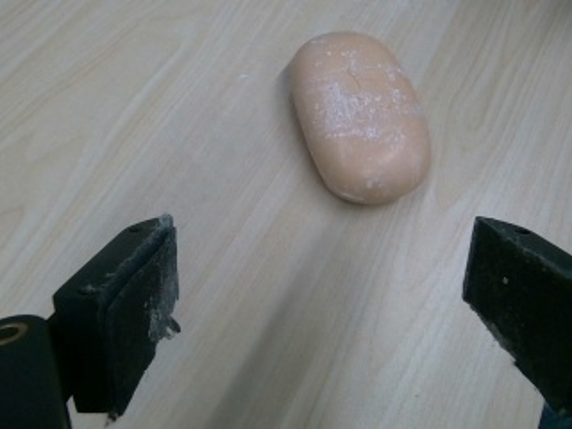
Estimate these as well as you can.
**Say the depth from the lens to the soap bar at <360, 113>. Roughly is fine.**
17 centimetres.

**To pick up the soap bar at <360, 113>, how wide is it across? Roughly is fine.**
6 centimetres.

